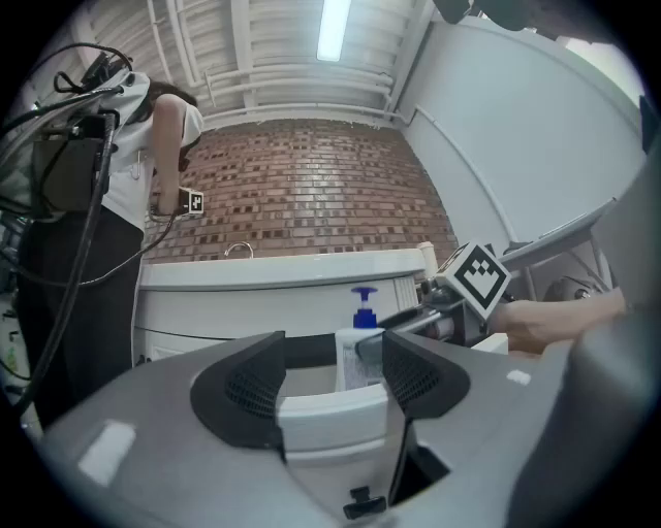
Query: Work out how far the spot at 402,318 is from the camera's viewpoint.
[A] 4.1 centimetres
[B] 10.2 centimetres
[C] 16.2 centimetres
[D] 6.4 centimetres
Result: C
Query: Where along the depth axis is the spot at 414,302, counting from the camera?
[A] 23.2 centimetres
[B] 32.9 centimetres
[C] 11.6 centimetres
[D] 16.4 centimetres
Result: A
Query: Tell me how far into the scene the spot at 453,248 sits, measured from the camera.
[A] 54.9 centimetres
[B] 100.6 centimetres
[C] 184.2 centimetres
[D] 30.0 centimetres
Result: B
